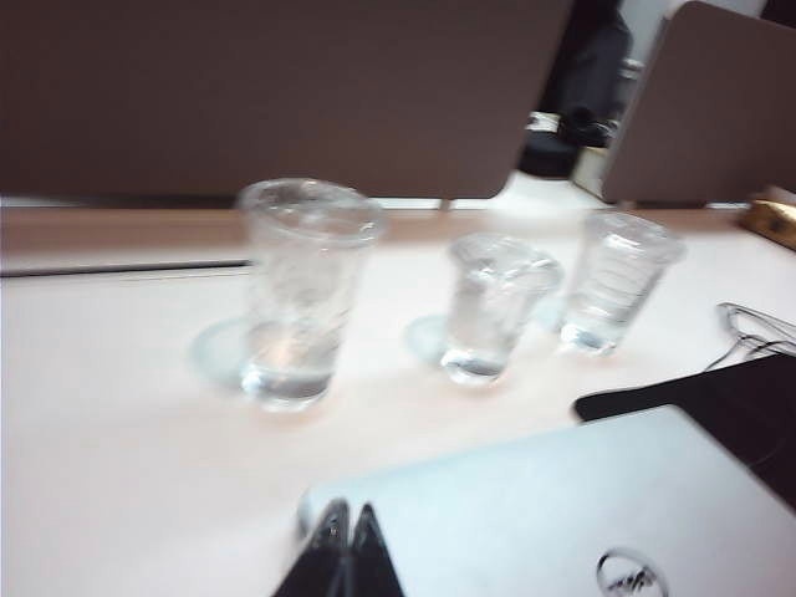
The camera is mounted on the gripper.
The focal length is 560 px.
<question>Tell me which way, left or right, the TCP should go for the coffee cup at (496,305).
(a) left
(b) right</question>
<answer>b</answer>
<question>Teleop check — nudging the hand 7.5 inches forward, would it still be short of the coffee cup at (496,305)?
(a) Yes
(b) No</question>
<answer>a</answer>
